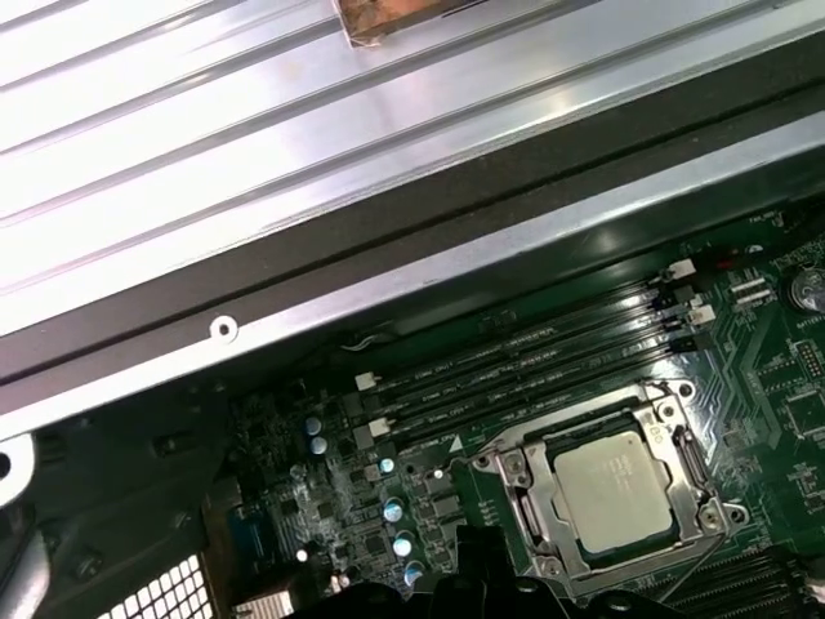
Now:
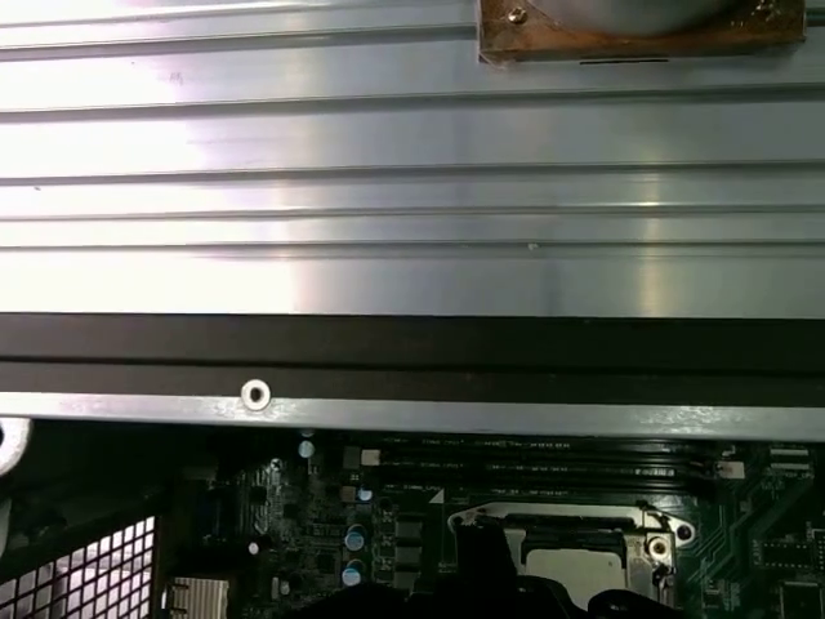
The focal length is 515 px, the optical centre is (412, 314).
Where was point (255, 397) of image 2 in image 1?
[224, 333]
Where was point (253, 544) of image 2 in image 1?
[300, 552]
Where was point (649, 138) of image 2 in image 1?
[527, 61]
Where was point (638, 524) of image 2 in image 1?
[642, 398]
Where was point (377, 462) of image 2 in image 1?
[386, 429]
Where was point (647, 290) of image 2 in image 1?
hidden
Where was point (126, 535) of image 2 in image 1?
[174, 577]
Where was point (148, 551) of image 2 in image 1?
[201, 588]
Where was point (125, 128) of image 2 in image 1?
[46, 220]
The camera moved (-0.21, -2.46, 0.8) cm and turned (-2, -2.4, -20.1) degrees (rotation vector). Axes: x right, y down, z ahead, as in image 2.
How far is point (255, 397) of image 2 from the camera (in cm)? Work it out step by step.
Match in image 1: (224, 333)
Lens distortion: small
Corrected for the turn = (224, 333) rotated by (2, 2.4, 20.1) degrees = (255, 254)
Parallax in y = 254 - 397 = -143 px
Pixels from centre = 254 - 314 = -60 px
Depth = (focal length * move down - pixels from centre * move ahead) / parallax = (515 * (-2.46) - (-60) * 0.8) / (-143) = (-1266.9 - (-48)) / (-143) = -1218.9 / (-143) = 8.5 cm
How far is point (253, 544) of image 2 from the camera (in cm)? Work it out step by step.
Match in image 1: (300, 552)
Lens distortion: small
Corrected for the turn = (300, 552) rotated by (2, 2.4, 20.1) degrees = (254, 481)
Parallax in y = 481 - 544 = -63 px
Pixels from centre = 481 - 314 = 167 px
Depth = (focal length * move down - pixels from centre * move ahead) / parallax = (515 * (-2.46) - 167 * 0.8) / (-63) = (-1266.9 - 133.6) / (-63) = -1400.5 / (-63) = 22.2 cm
